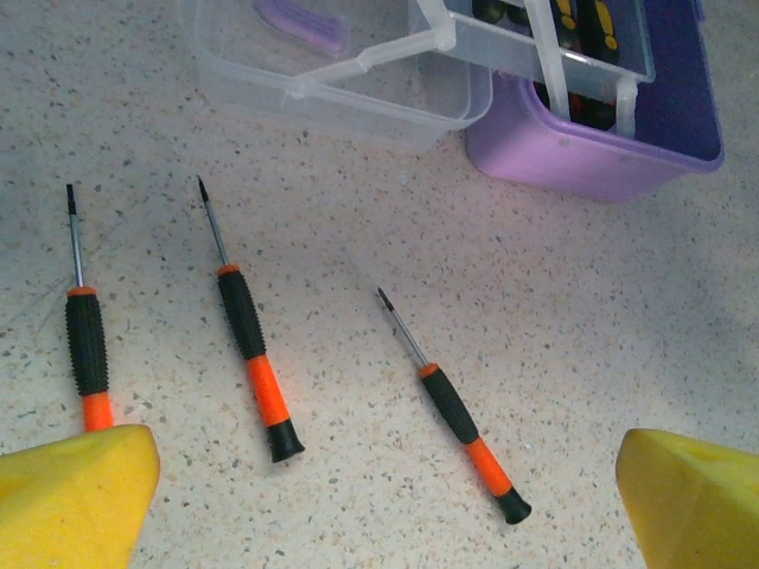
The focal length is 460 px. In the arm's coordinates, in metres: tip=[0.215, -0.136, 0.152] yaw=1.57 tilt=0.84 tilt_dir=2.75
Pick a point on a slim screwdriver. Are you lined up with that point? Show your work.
Slim screwdriver: pixel (83, 307)
Going straight down, the gripper lands at: (274, 434)
Offset right in the picture ≈ -0.084 m
Offset up in the picture ≈ 0.051 m
Picture right, in the arm's axes = (cos(yaw), sin(yaw)) = (cos(1.57), sin(1.57)) = (0.001, 1.000)
Picture up, in the arm's axes = (-sin(yaw), cos(yaw)) = (-1.000, 0.001)
Move = offset right × picture right + offset up × picture up = -0.084 × (0.001, 1.000) + 0.051 × (-1.000, 0.001) = (-0.051, -0.084) m
Goal = tip + move = (0.215, -0.136) + (-0.051, -0.084) = (0.164, -0.220) m
Distance to move = √((-0.051)² + (-0.084)²) = 0.098 m
Lined up (within 0.02 m)? 0.098 ≥ 0.02, so no
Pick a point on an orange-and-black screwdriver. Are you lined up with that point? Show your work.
Orange-and-black screwdriver: pixel (439, 385)
Going straight down, the gripper lands at: (274, 434)
Offset right in the picture ≈ 0.086 m
Offset up in the picture ≈ 0.024 m
Picture right, in the arm's axes = (cos(yaw), sin(yaw)) = (cos(1.57), sin(1.57)) = (0.001, 1.000)
Picture up, in the arm's axes = (-sin(yaw), cos(yaw)) = (-1.000, 0.001)
Move = offset right × picture right + offset up × picture up = 0.086 × (0.001, 1.000) + 0.024 × (-1.000, 0.001) = (-0.024, 0.086) m
Goal = tip + move = (0.215, -0.136) + (-0.024, 0.086) = (0.191, -0.050) m
Distance to move = √((-0.024)² + 0.086²) = 0.089 m
Lined up (within 0.02 m)? 0.089 ≥ 0.02, so no
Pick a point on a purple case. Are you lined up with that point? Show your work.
Purple case: pixel (325, 32)
Going straight down, the gripper lands at: (274, 434)
Offset right in the picture ≈ 0.015 m
Offset up in the picture ≈ 0.230 m
Picture right, in the arm's axes = (cos(yaw), sin(yaw)) = (cos(1.57), sin(1.57)) = (0.001, 1.000)
Picture up, in the arm's axes = (-sin(yaw), cos(yaw)) = (-1.000, 0.001)
Move = offset right × picture right + offset up × picture up = 0.015 × (0.001, 1.000) + 0.230 × (-1.000, 0.001) = (-0.230, 0.015) m
Goal = tip + move = (0.215, -0.136) + (-0.230, 0.015) = (-0.015, -0.121) m
Distance to move = √((-0.230)² + 0.015²) = 0.230 m
Lined up (within 0.02 m)? 0.230 ≥ 0.02, so no
